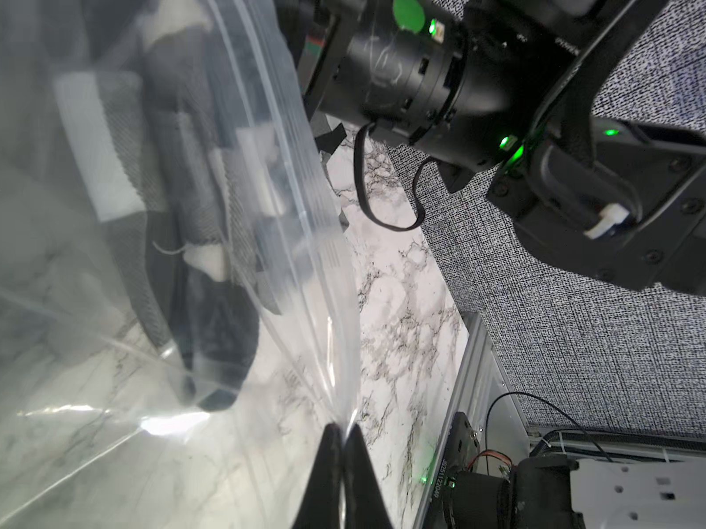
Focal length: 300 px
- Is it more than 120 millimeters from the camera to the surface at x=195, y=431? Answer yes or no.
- Yes.
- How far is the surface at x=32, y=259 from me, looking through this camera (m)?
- ~0.134 meters.
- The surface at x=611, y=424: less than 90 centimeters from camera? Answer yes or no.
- Yes.
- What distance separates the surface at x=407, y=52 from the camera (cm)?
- ~11.8 centimeters.
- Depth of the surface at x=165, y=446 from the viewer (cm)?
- ~15.9 centimeters.
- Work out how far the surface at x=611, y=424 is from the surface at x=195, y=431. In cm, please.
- ~71.1 centimeters.
